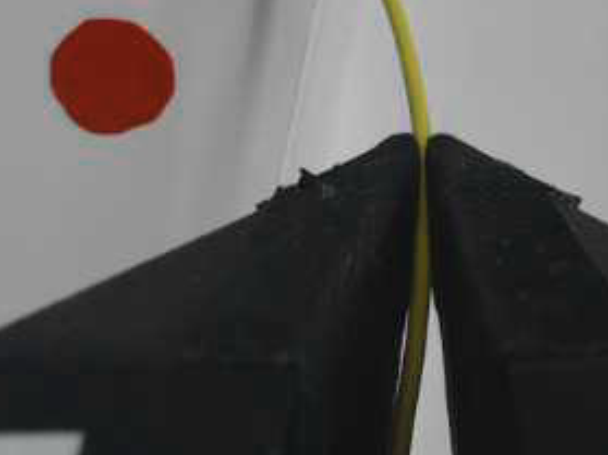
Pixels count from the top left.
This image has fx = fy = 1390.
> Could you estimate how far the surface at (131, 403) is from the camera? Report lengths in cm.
About 7.5 centimetres from the camera.
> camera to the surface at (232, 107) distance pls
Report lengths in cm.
It's roughly 19.6 centimetres from the lens.
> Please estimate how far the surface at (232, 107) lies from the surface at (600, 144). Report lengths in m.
Approximately 0.060 metres.
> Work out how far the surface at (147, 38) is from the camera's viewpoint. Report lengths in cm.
Roughly 19.3 centimetres.
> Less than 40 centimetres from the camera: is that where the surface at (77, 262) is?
yes
